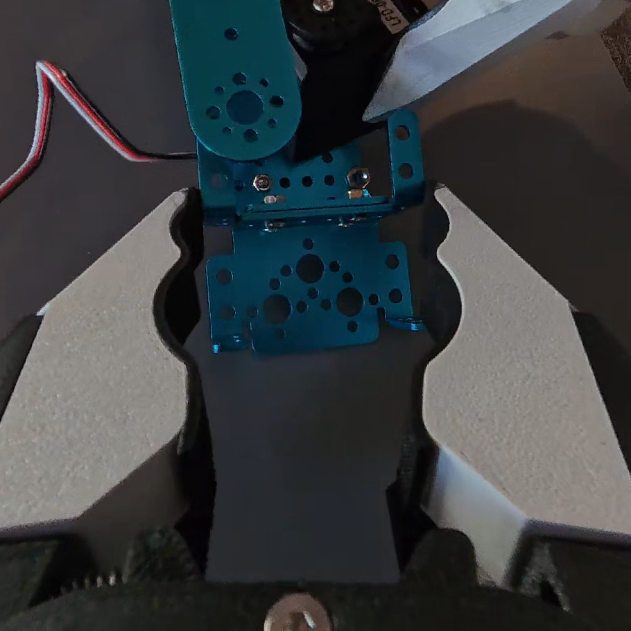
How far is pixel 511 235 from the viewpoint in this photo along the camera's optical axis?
0.183 metres

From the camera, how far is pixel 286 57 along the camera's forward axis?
0.120 meters

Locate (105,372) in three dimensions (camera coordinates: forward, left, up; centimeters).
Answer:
(8.3, 3.0, -0.8)

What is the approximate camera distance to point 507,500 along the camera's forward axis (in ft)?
0.222

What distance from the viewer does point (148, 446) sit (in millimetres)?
74

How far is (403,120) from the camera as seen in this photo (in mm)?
144

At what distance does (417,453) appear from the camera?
0.079 m

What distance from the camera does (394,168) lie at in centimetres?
14.1

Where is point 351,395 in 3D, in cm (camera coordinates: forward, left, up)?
(16.3, -1.0, -2.1)

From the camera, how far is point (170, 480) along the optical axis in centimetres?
7.4

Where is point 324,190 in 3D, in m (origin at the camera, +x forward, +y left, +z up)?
(0.147, -0.002, 0.035)

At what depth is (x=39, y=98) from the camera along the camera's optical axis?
17.3 centimetres
